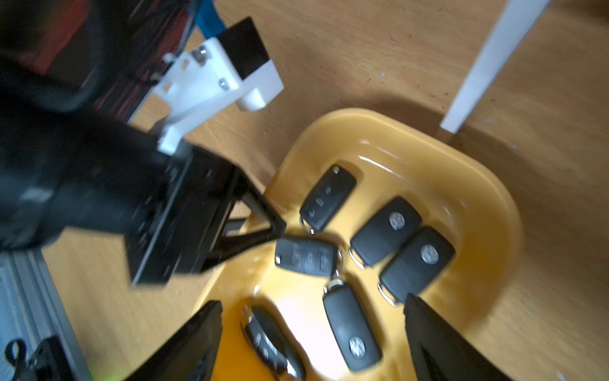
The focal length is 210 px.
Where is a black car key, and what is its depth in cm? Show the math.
Pixel: (328, 195)
Edges: (312, 189), (338, 209)
Apparent span = √((338 - 312)² + (209 - 189)²) = 33 px
True span ≈ 3.2 cm
Depth = focal length × true span / apparent span = 210 × 3.2 / 33 = 20.4 cm
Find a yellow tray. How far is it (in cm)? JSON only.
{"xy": [398, 162], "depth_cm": 19.9}
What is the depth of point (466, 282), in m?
0.163
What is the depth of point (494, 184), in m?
0.135
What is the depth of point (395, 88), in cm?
23.2
